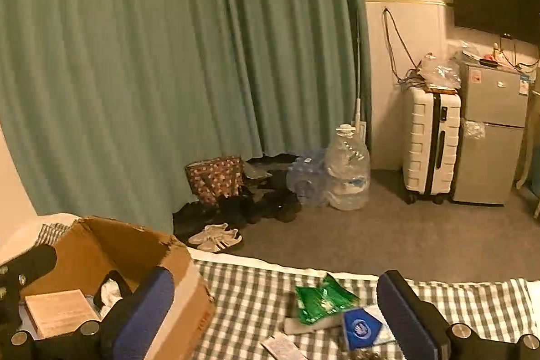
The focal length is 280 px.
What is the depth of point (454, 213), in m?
1.353
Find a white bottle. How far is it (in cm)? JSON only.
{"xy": [346, 157], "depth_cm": 136.1}
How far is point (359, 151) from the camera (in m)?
1.370
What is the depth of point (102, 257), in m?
0.402
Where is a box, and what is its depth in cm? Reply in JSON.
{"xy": [98, 246], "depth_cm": 39.3}
